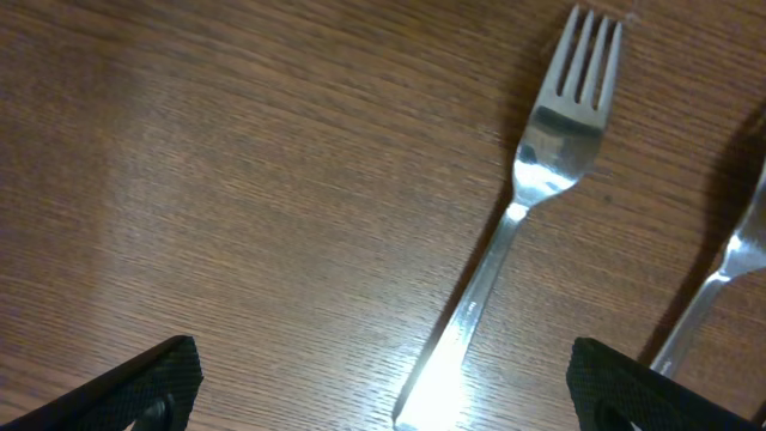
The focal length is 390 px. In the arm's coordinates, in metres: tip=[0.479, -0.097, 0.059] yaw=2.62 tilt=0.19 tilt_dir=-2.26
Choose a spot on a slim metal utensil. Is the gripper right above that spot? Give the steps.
Slim metal utensil: at (746, 247)
Where the gripper would land: (375, 259)
Gap right in the picture: about 0.139 m
Gap up in the picture: about 0.009 m
Picture right, in the arm's axes = (cos(yaw), sin(yaw)) = (cos(2.62), sin(2.62)) = (-0.867, 0.498)
Picture up, in the arm's axes = (-sin(yaw), cos(yaw)) = (-0.498, -0.867)
Move = gap right * picture right + gap up * picture up = 0.139 * (-0.867, 0.498) + 0.009 * (-0.498, -0.867) = (-0.125, 0.061) m
New position = tip + move = (0.479, -0.097) + (-0.125, 0.061) = (0.354, -0.036) m
Distance to move = sqrt((-0.125)^2 + 0.061^2) = 0.139 m
Lined up (within 0.02 m)? 0.139 >= 0.02, so no
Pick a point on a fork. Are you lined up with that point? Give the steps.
Fork: at (559, 144)
Where the gripper would land: (375, 259)
Gap right in the picture: about 0.061 m
Gap up in the picture: about 0.048 m
Picture right, in the arm's axes = (cos(yaw), sin(yaw)) = (cos(2.62), sin(2.62)) = (-0.867, 0.498)
Picture up, in the arm's axes = (-sin(yaw), cos(yaw)) = (-0.498, -0.867)
Move = gap right * picture right + gap up * picture up = 0.061 * (-0.867, 0.498) + 0.048 * (-0.498, -0.867) = (-0.077, -0.011) m
New position = tip + move = (0.479, -0.097) + (-0.077, -0.011) = (0.402, -0.108) m
Distance to move = sqrt((-0.077)^2 + (-0.011)^2) = 0.078 m
Lined up (within 0.02 m)? 0.078 >= 0.02, so no
